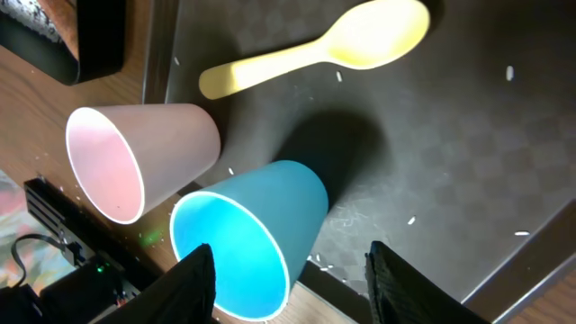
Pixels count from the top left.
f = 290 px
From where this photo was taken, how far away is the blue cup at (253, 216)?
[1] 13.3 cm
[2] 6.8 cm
1
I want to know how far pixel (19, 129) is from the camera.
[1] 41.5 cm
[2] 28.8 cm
1
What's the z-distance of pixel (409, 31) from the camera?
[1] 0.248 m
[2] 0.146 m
2
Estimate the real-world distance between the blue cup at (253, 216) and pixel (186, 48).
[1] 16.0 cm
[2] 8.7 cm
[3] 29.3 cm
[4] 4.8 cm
1
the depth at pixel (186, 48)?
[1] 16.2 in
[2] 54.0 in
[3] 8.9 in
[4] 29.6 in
3
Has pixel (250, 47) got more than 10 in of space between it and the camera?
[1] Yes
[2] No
2
